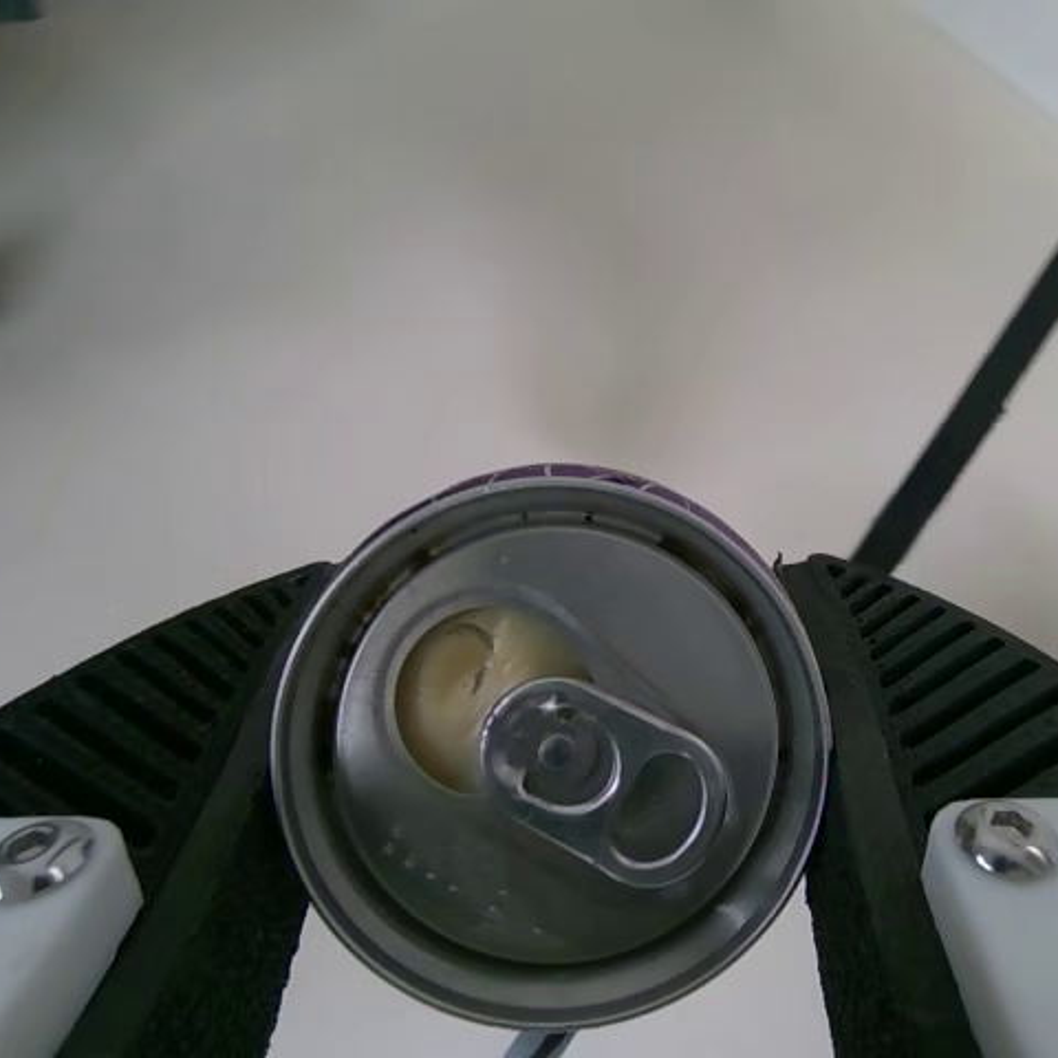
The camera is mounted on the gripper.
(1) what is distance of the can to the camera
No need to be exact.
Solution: 8 centimetres
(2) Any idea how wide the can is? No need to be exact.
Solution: 5 centimetres
